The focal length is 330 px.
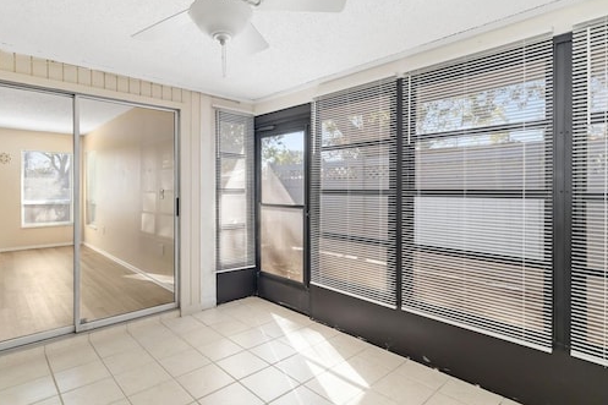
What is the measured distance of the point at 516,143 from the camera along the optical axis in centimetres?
232

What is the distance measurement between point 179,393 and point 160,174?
2.63 metres

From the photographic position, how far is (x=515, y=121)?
2323 millimetres

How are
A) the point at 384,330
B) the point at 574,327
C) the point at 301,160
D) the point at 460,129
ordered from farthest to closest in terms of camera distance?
the point at 301,160
the point at 384,330
the point at 460,129
the point at 574,327

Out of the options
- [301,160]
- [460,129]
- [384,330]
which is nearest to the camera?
[460,129]

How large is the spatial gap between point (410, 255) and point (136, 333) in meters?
2.69

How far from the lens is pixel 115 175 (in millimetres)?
4647

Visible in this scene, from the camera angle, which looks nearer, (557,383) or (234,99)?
(557,383)

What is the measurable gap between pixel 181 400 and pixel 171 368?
17.3 inches

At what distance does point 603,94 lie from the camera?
6.68 feet

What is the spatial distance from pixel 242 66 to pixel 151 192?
2.25 metres

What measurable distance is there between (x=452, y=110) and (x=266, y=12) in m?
1.55

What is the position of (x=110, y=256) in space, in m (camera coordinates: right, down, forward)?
(-2.93, 0.81, 4.63)

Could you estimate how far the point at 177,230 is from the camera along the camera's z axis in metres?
3.58

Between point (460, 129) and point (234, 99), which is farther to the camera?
point (234, 99)

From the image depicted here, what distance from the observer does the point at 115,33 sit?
7.25 ft

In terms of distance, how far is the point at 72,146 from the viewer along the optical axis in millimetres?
2855

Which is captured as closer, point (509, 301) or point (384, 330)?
point (509, 301)

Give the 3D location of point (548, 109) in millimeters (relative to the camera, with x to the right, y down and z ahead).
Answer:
(1513, -587, 2210)

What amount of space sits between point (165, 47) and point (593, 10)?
2.83 metres

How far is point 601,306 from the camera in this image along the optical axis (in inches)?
81.9

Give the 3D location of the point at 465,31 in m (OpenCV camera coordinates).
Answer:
(1.13, -1.22, 2.43)

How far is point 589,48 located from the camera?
81.7 inches
